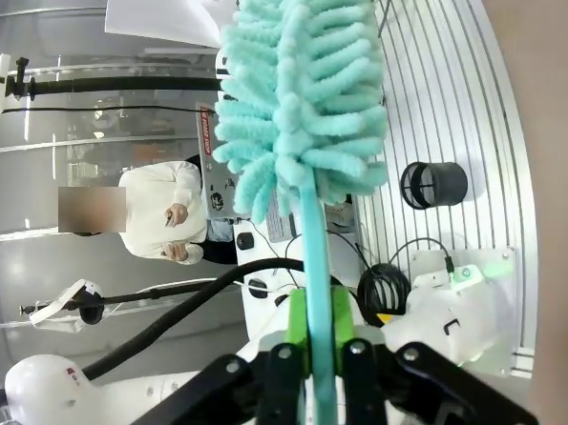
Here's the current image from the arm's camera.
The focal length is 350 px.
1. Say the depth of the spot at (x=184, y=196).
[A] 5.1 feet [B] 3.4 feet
[A]
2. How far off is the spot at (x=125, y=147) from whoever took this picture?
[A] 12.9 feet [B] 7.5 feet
[B]
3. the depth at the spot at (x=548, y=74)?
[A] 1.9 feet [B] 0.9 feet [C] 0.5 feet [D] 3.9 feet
[B]
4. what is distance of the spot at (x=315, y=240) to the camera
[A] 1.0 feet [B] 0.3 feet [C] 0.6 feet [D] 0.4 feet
[D]
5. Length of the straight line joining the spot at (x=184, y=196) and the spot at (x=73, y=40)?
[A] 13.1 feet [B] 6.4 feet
[B]
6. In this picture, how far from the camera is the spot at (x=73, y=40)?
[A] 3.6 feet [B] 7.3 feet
[B]
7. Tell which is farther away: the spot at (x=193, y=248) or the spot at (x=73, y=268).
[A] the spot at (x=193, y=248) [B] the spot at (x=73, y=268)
[B]
